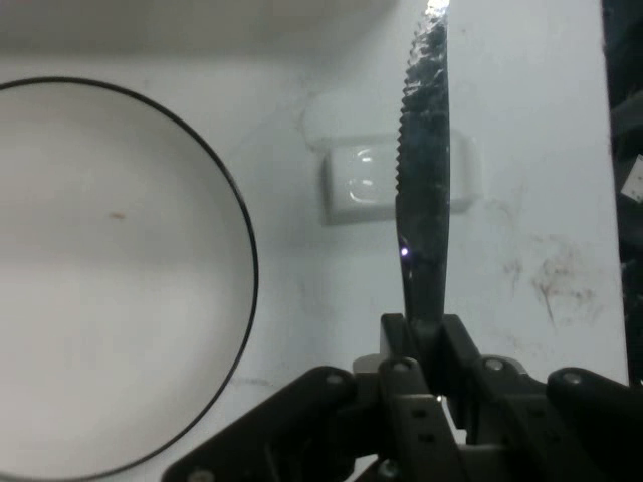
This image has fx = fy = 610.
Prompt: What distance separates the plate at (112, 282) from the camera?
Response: 29.2 cm

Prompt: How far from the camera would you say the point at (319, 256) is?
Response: 29.8 cm

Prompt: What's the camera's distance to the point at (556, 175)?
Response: 30.5 cm

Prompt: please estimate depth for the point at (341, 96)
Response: 30.4 cm

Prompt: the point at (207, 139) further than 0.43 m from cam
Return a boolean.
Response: false

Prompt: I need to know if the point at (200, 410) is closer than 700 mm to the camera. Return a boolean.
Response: true

